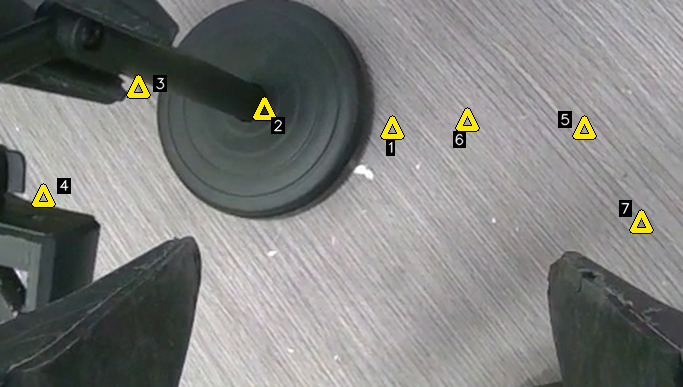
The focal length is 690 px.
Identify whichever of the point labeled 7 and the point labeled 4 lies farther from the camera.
The point labeled 4 is further.

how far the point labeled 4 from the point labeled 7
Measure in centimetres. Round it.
Somewhere around 32 cm.

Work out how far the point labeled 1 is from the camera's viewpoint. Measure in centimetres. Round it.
Roughly 34 cm.

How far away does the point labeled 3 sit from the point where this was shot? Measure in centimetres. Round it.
38 cm from the camera.

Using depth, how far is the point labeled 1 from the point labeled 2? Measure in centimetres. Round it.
It's about 6 cm.

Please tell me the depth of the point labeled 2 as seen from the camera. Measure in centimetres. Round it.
I'd say 34 cm.

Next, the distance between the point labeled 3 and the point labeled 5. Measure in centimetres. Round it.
It's about 24 cm.

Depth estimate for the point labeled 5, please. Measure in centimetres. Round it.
Roughly 31 cm from the viewpoint.

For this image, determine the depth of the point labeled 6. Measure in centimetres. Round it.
Approximately 33 cm.

